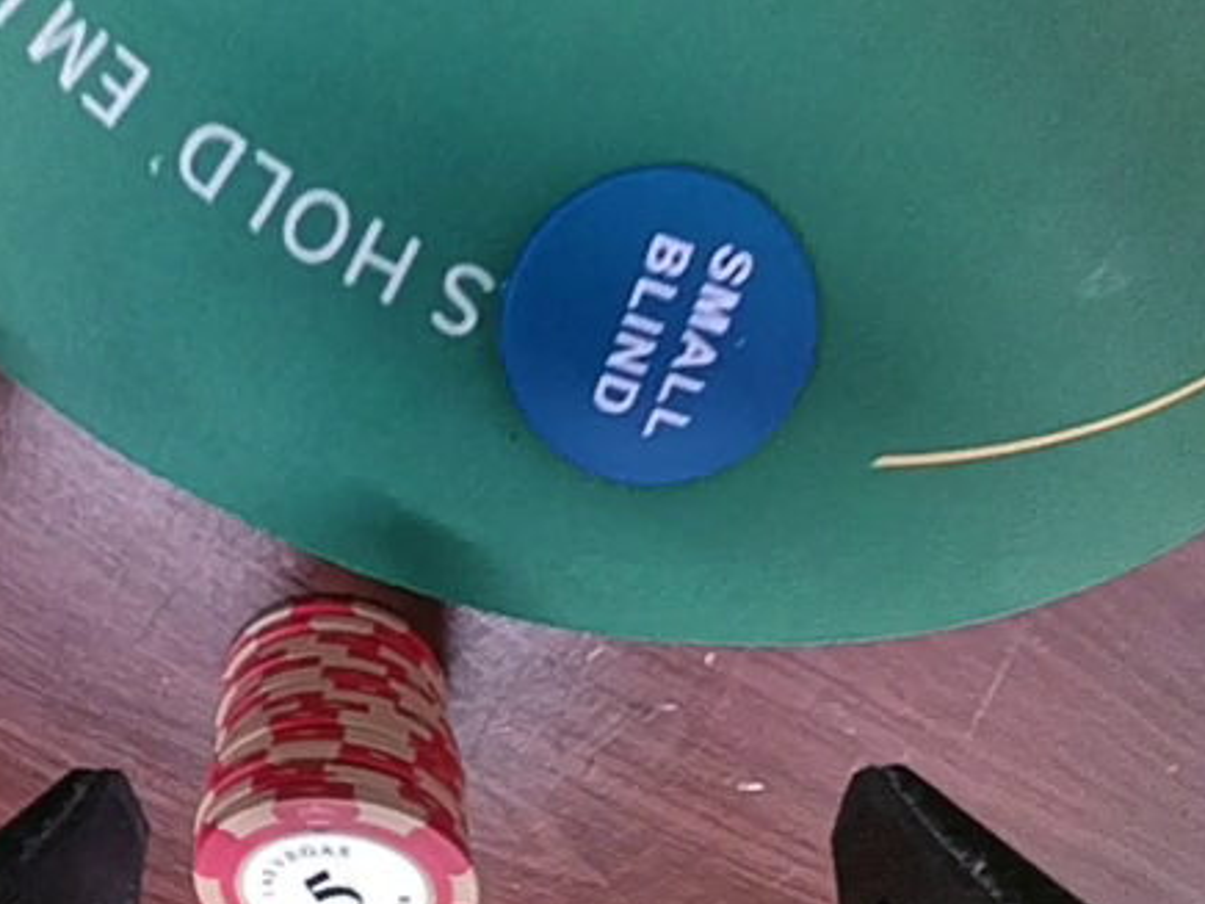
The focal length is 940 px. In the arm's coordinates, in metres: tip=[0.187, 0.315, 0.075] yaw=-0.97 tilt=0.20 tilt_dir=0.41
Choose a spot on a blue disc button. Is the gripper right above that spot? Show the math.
Blue disc button: pixel (661, 299)
Going straight down, the gripper lands at: (474, 590)
Gap right in the picture: about 0.029 m
Gap up in the picture: about 0.048 m
Picture right, in the arm's axes = (cos(yaw), sin(yaw)) = (cos(-0.97), sin(-0.97)) = (0.565, -0.825)
Picture up, in the arm's axes = (-sin(yaw), cos(yaw)) = (0.825, 0.565)
Move = gap right * picture right + gap up * picture up = 0.029 * (0.565, -0.825) + 0.048 * (0.825, 0.565) = (0.056, 0.003) m
Target = tip + move = (0.187, 0.315) + (0.056, 0.003) = (0.243, 0.318) m
Distance to move = sqrt(0.056^2 + 0.003^2) = 0.056 m
Lined up (within 0.02 m)? 0.056 >= 0.02, so no
